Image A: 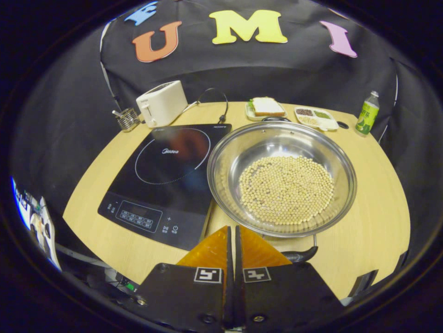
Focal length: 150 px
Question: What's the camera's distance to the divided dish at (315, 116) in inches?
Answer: 18.1

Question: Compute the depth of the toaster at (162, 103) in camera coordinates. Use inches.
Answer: 17.8

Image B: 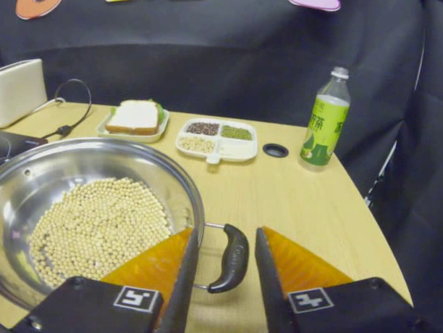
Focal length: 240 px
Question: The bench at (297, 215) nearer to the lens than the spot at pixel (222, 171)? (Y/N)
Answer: Y

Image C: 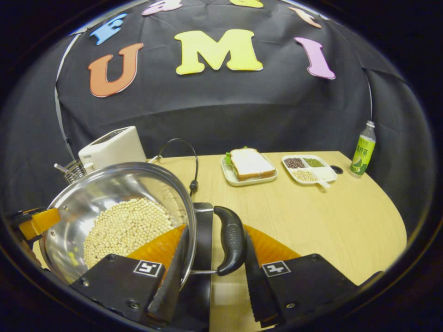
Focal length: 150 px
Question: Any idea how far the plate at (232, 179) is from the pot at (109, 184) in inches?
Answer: 11.7

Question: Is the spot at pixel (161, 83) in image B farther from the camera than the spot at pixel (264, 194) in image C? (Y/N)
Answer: Y

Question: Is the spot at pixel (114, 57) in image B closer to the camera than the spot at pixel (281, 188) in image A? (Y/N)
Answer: N

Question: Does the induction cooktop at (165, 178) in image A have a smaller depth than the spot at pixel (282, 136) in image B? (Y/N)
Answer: Y

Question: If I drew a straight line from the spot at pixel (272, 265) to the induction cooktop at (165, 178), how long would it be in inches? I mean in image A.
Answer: 10.2

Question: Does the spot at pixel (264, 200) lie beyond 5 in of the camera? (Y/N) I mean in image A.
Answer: Y

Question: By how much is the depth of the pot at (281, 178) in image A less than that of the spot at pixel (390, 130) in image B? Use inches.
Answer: 15.0

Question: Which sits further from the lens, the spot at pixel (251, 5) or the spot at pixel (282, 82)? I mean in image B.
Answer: spot at pixel (282, 82)

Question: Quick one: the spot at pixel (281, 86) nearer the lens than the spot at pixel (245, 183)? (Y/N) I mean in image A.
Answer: N

